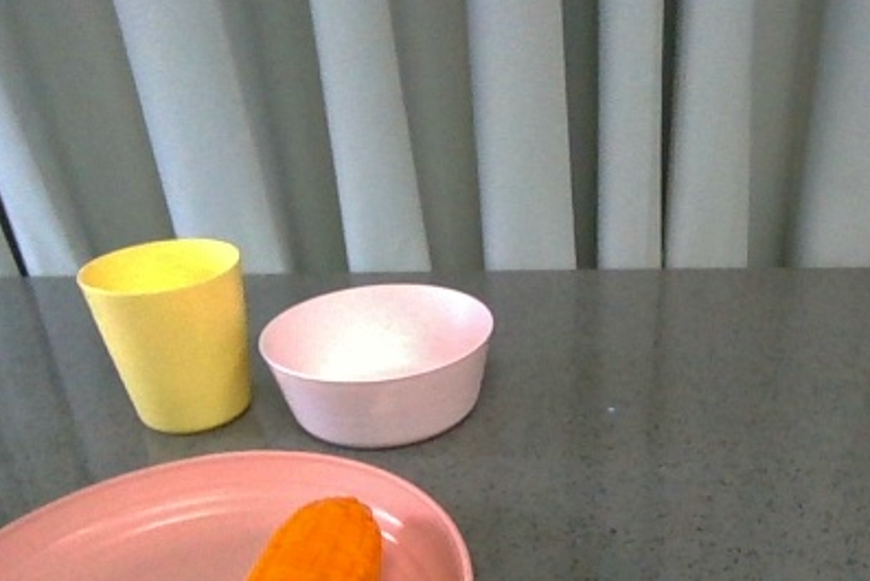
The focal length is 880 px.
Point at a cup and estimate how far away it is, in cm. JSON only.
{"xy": [165, 299], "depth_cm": 40.4}
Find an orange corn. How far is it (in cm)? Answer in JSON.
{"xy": [321, 560], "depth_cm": 30.3}
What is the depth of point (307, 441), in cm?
44.4
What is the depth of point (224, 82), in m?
0.580
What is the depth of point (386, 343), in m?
0.517
